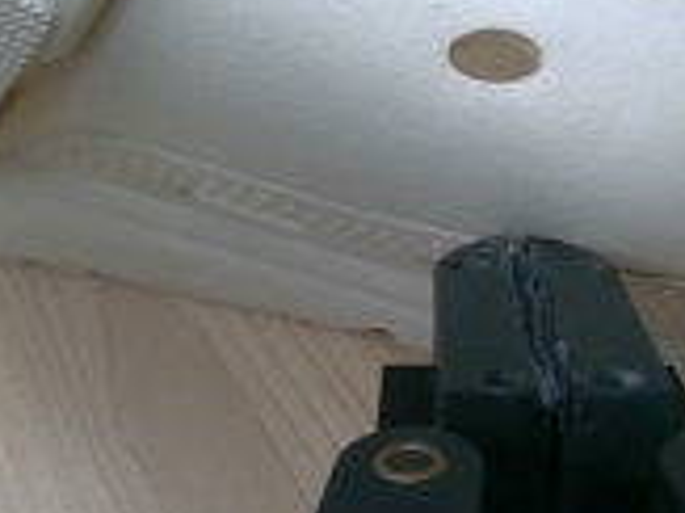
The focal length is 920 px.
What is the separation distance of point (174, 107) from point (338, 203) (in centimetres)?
3.2

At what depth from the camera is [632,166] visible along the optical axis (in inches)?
3.53

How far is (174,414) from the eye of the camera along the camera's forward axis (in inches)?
6.43

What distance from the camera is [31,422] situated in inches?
6.81

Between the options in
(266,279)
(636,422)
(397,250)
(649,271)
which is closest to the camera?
(636,422)

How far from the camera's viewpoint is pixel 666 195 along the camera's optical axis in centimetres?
8.9

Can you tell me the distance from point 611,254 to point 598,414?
0.087 ft

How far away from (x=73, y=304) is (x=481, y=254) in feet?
0.34

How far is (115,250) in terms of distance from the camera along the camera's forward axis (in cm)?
16.7

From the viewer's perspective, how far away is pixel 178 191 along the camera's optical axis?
133mm

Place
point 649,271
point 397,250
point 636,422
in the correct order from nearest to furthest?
point 636,422 → point 649,271 → point 397,250

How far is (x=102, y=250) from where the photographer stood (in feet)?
0.55

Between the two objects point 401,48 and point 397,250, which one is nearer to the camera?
point 401,48

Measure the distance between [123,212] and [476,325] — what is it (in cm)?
8.1

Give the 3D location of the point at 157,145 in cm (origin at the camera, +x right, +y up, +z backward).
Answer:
(-2.4, 1.5, -12.7)

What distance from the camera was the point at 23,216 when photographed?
169 mm

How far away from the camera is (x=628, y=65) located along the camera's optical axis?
0.09 meters

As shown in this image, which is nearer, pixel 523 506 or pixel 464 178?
pixel 523 506

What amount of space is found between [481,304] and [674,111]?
0.03m

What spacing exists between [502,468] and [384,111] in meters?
0.04

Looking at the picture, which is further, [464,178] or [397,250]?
[397,250]

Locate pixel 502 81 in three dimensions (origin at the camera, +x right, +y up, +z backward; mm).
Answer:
(17, 19, -96)

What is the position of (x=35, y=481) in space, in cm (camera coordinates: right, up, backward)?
(-5.3, -4.0, -16.8)
